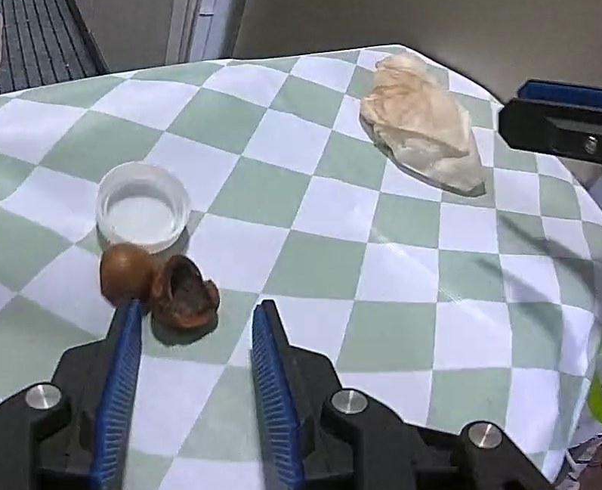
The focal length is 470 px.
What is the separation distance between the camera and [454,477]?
0.076m

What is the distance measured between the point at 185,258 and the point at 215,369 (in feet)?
0.111

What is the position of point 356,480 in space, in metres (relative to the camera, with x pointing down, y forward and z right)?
(0.038, 0.068, 0.011)

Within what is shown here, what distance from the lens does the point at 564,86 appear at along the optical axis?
16.8 centimetres

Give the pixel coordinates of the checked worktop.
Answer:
[347, 374]

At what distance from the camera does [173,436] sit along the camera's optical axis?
0.101 metres

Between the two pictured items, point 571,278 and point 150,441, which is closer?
point 150,441

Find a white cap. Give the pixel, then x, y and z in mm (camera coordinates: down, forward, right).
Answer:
[142,212], at (-10, 144, -51)

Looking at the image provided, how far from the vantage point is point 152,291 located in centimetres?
12.2

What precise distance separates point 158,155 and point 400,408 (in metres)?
0.119

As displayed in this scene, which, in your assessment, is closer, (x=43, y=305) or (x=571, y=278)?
(x=43, y=305)

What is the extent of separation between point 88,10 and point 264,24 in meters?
0.630

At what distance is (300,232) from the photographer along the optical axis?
0.163 metres

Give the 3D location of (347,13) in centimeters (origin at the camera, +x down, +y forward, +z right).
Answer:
(-19.6, 36.7, 4.9)

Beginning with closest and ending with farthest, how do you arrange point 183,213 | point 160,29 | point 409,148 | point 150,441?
point 150,441 → point 183,213 → point 409,148 → point 160,29

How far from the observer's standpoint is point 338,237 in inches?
6.62

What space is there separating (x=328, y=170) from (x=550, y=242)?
0.116 metres

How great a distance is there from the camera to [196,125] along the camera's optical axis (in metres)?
0.174

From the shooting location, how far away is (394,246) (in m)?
0.174
